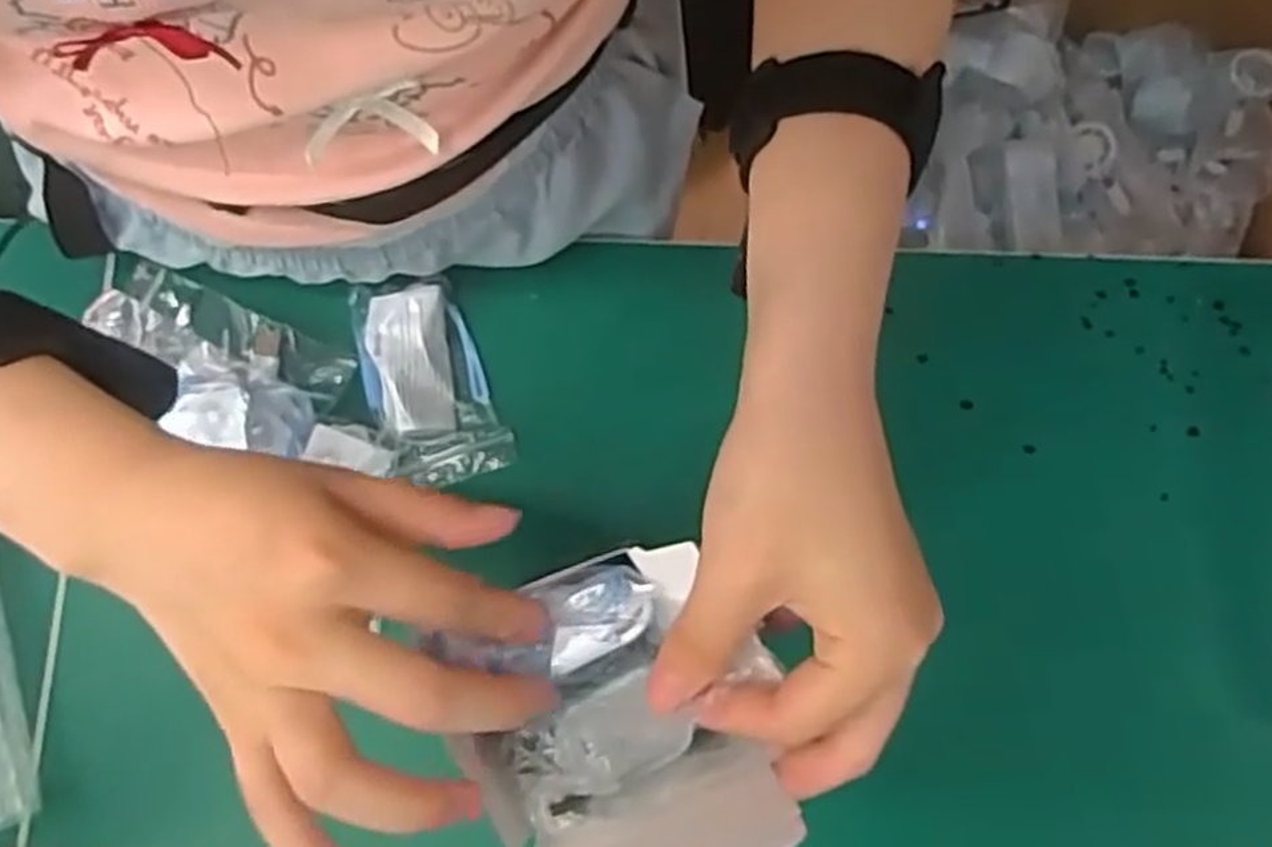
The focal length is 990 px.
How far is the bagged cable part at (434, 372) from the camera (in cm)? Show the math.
Edge pixels: (385, 290), (463, 484)
True size: about 10.1 cm
Apparent size = sqrt((463 - 385)^2 + (484 - 290)^2) = 209 px
Distance from the camera = focal length * true size / apparent size = 990 * 10.1 / 209 = 47.8 cm
